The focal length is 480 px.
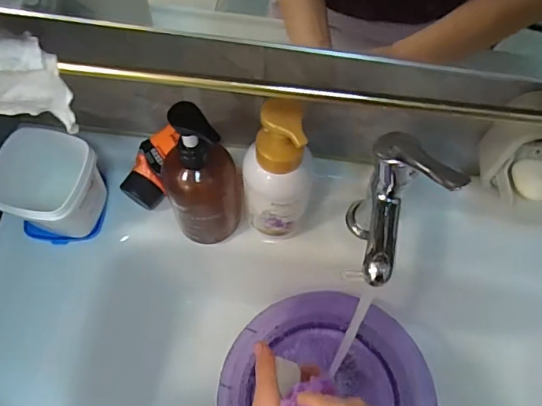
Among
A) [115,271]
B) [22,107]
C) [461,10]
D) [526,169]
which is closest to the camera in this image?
[22,107]

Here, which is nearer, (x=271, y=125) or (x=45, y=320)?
(x=271, y=125)

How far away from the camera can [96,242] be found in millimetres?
579

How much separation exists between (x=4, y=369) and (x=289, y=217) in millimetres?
355

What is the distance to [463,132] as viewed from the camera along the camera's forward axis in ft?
1.684

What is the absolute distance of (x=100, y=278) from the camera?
0.574 meters

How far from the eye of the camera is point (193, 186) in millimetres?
481

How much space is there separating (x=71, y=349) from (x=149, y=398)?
12.4cm

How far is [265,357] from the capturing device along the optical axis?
434mm

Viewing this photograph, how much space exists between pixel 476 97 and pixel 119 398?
527 mm

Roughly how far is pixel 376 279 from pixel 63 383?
367 millimetres

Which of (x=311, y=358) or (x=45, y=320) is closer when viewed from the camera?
(x=45, y=320)

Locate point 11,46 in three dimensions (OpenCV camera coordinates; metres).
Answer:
(-0.173, -0.104, 0.317)

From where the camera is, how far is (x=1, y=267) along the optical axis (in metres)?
0.548

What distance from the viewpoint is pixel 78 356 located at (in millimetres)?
547

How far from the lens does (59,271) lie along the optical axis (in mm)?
562

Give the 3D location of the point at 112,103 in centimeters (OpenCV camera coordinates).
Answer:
(-18.1, -11.4, 54.5)

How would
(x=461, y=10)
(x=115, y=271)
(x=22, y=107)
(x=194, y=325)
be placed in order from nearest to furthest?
(x=22, y=107)
(x=461, y=10)
(x=115, y=271)
(x=194, y=325)

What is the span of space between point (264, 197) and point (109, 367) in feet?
0.966

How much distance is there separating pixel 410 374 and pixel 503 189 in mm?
253

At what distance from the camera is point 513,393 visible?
637 mm

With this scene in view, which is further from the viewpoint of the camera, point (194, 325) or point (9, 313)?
point (194, 325)

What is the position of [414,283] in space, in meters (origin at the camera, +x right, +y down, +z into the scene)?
(0.183, 0.103, 0.604)
